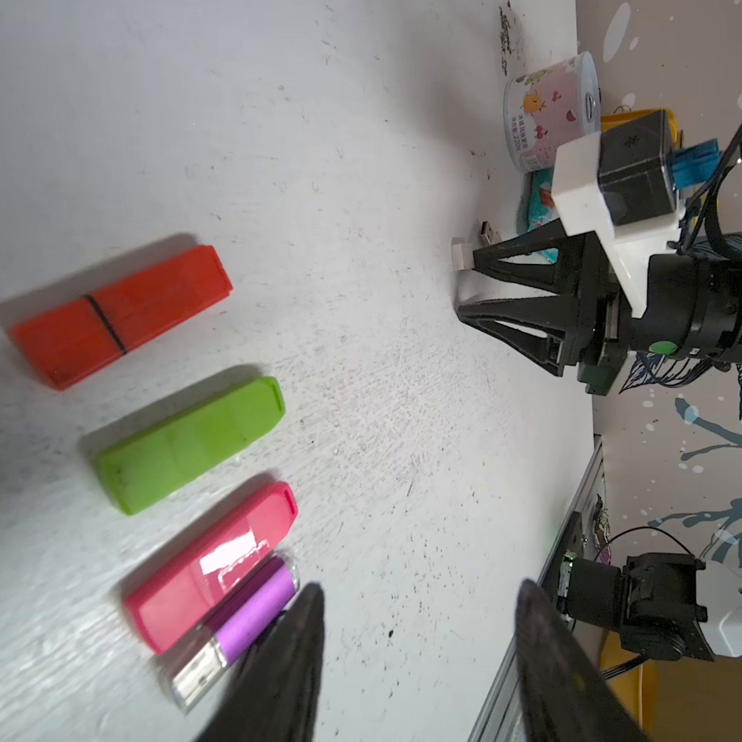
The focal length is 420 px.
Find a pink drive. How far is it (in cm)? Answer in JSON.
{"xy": [212, 566], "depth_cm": 13.3}
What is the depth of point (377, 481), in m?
0.21
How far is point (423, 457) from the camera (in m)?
0.25
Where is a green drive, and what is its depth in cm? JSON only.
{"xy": [191, 444], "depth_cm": 12.6}
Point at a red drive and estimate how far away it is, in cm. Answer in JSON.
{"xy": [120, 318], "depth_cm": 11.0}
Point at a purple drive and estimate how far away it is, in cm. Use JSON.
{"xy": [244, 616], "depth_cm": 14.3}
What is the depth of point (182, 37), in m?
0.13
